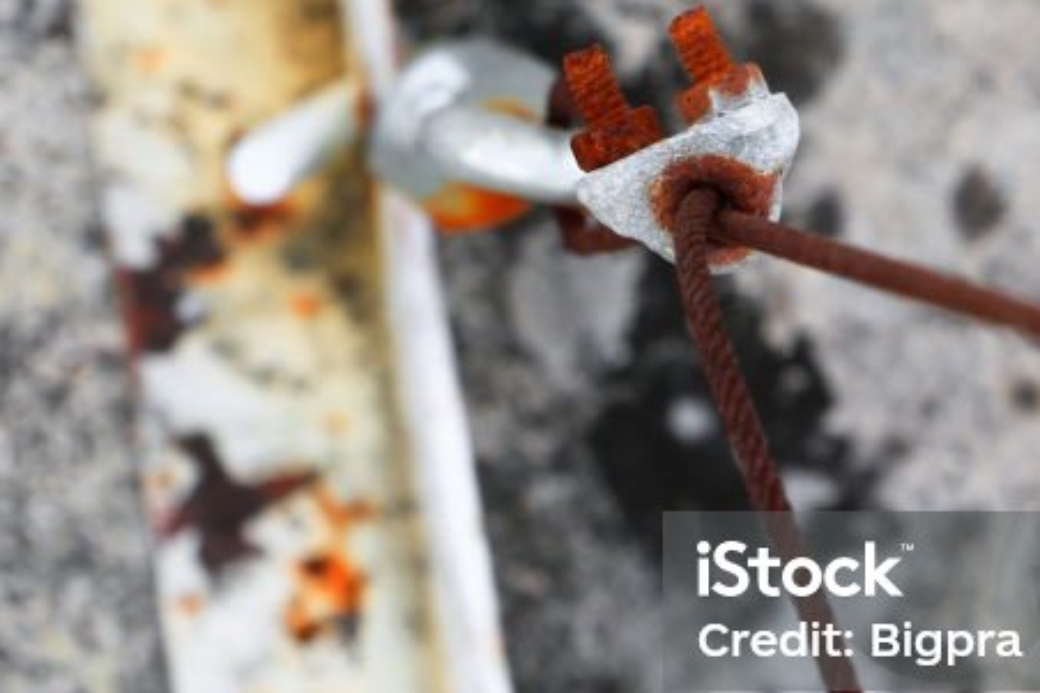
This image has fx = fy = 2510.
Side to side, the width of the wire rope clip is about 24mm.
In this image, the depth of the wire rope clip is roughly 265mm.
